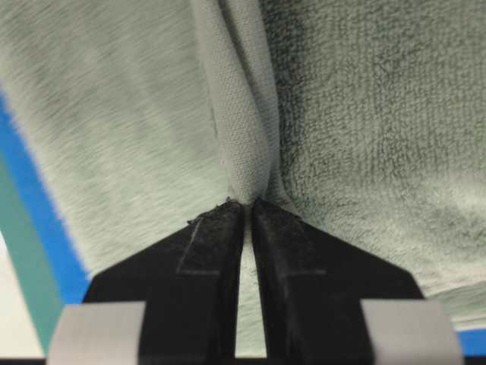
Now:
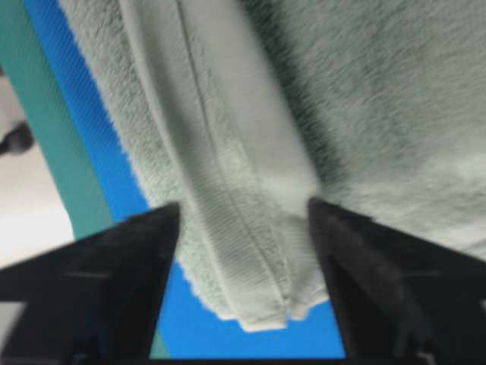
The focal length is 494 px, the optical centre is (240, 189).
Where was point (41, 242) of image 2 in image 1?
out of view
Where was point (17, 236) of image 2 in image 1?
out of view
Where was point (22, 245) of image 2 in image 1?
out of view
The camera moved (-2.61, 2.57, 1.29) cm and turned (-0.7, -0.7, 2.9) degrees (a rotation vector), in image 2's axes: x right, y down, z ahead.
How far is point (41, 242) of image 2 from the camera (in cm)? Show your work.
Match in image 1: out of view, so can't triangulate
Estimated depth ~ 22.9 cm
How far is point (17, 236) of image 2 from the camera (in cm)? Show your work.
Match in image 1: out of view, so can't triangulate
Estimated depth ~ 22.9 cm
